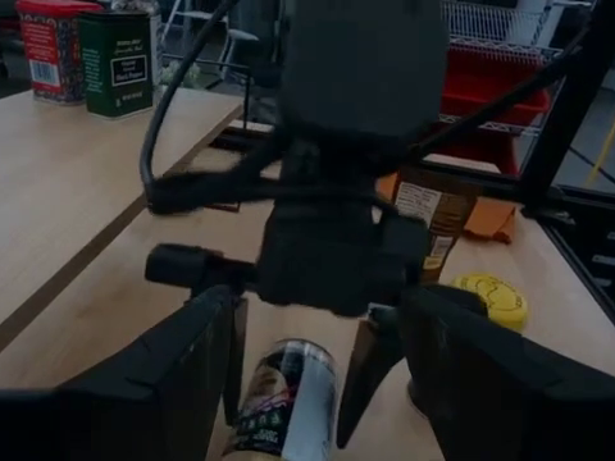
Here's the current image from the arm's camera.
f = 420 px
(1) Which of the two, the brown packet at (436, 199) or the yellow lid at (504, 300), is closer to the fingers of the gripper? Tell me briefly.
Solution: The yellow lid is nearer.
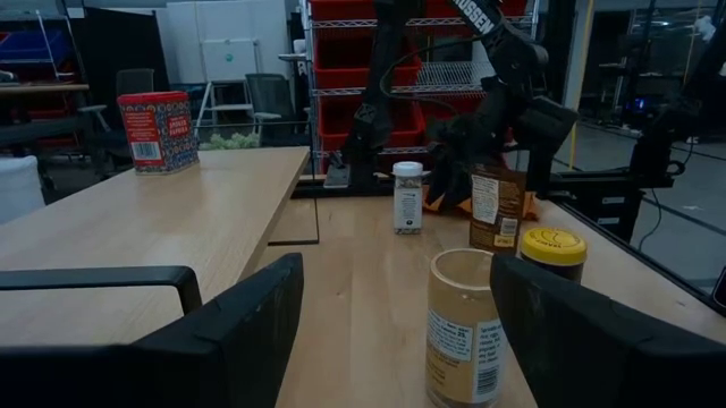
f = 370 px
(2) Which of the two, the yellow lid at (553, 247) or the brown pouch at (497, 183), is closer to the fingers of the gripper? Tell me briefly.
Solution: The yellow lid is nearer.
